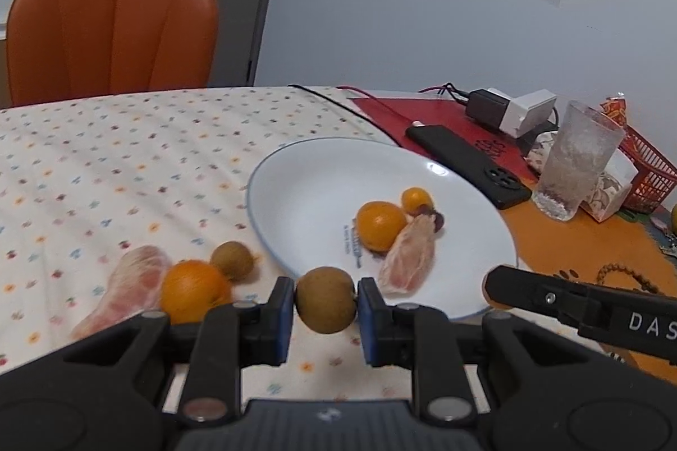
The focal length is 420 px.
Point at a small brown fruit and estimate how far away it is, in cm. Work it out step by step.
Location: (325, 293)
Edge pixels: (321, 267), (329, 333)
Apparent size = sqrt((329 - 321)^2 + (333 - 267)^2) = 66 px
True size ≈ 2.4 cm
Distance from the camera = focal length * true size / apparent size = 420 * 2.4 / 66 = 15.3 cm
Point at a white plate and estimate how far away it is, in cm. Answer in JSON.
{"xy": [306, 194], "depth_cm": 34.3}
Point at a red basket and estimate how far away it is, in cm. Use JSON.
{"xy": [658, 176], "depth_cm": 47.3}
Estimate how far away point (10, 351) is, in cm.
17.2
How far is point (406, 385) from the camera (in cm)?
22.4
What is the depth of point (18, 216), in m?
0.26
